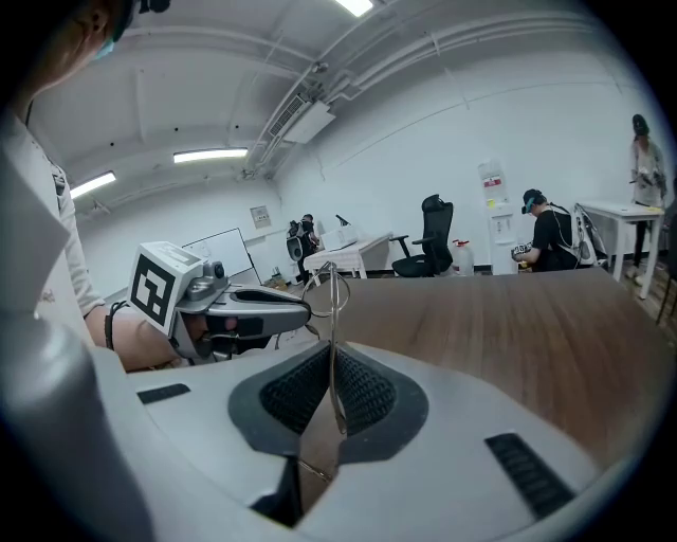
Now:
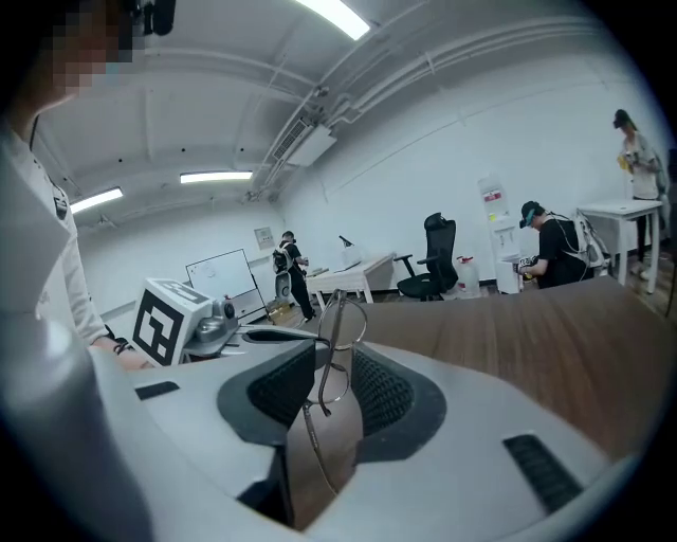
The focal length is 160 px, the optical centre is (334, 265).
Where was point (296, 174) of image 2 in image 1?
[293, 151]
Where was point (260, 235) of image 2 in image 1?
[256, 214]
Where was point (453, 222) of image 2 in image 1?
[450, 205]
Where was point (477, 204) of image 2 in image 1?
[476, 189]
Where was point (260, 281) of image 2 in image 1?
[257, 260]
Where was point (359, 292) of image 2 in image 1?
[354, 272]
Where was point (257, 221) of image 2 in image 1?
[253, 200]
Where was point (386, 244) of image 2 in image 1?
[383, 224]
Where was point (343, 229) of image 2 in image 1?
[340, 207]
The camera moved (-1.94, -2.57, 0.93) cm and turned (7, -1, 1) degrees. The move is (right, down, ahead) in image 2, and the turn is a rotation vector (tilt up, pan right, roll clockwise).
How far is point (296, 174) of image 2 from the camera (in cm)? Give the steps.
Same point in image 1: (293, 151)
Lens distortion: too large to triangulate
Estimated depth ≈ 341.0 cm
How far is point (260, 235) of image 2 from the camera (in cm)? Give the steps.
Same point in image 1: (256, 214)
Lens distortion: small
With the camera's turn undone = (256, 214) rotated by (-7, 1, -1) degrees = (261, 236)
Parallax in x = 261 - 260 = 1 px, too small to triangulate
Estimated depth ≈ 399.5 cm
